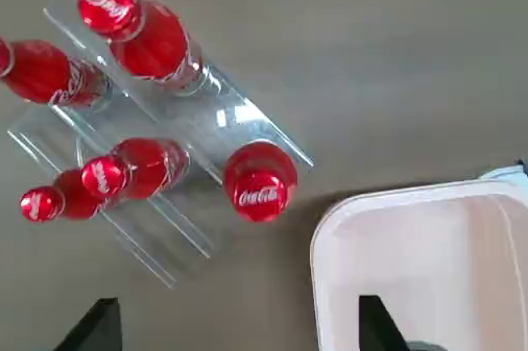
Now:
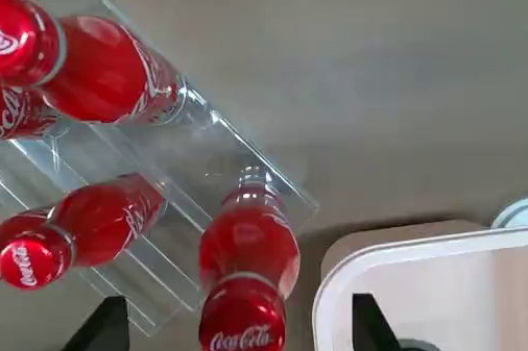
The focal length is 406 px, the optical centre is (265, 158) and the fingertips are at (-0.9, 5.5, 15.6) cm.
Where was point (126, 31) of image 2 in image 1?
[175, 15]
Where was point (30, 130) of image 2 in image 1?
[83, 100]
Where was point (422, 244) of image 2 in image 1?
[404, 192]
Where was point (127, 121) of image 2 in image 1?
[171, 80]
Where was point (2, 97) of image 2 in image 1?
[69, 69]
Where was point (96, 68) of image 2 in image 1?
[156, 36]
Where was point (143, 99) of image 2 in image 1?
[183, 63]
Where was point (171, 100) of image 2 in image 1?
[198, 73]
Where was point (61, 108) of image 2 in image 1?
[129, 65]
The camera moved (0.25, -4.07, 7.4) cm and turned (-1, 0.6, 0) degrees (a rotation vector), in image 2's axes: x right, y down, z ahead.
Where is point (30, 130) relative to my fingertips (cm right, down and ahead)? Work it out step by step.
In image 1: (83, 100)
Lens distortion: small
With the camera's turn undone = (83, 100) rotated by (1, -0.6, 0) degrees = (77, 92)
Parallax in x = 77 - 30 = 47 px
Pixels from centre = 77 - 265 = -188 px
Depth = (focal length · move right - pixels from centre · move ahead) / parallax = (406 · 0.25 - (-188) · 7.4) / 47 = (101.5 - (-1391.2)) / 47 = 1492.7 / 47 = 31.8 cm
Right of the camera ≈ -18.6 cm
Down from the camera ≈ -2.2 cm
Offset = (right, down, depth) - fingertips = (-18.6, -2.2, 31.8) - (-0.9, 5.5, 15.6) = (-17.7, -7.7, 16.2) cm
Would the fingertips close on that exact spot? no
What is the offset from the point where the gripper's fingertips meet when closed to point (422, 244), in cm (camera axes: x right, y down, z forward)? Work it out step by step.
In image 1: (404, 192)
Lens distortion: small
With the camera's turn undone = (404, 192) rotated by (1, -0.6, 0) degrees = (399, 185)
Parallax in y = 185 - 244 = -59 px
Pixels from centre = 185 - 158 = 27 px
Depth = (focal length · move down - pixels from centre · move ahead) / parallax = (406 · (-4.07) - 27 · 7.4) / (-59) = (-1652.42 - 199.8) / (-59) = -1852.22 / (-59) = 31.4 cm
Right of the camera = (x - centre x) · depth / focal length = (422 - 265) · 31.4 / 406 = 12.1 cm
Down from the camera = (y - centre y) · depth / focal length = (244 - 158) · 31.4 / 406 = 6.7 cm
Offset = (right, down, depth) - fingertips = (12.1, 6.7, 31.4) - (-0.9, 5.5, 15.6) = (13.0, 1.2, 15.8) cm
Would the fingertips close on that exact spot? no
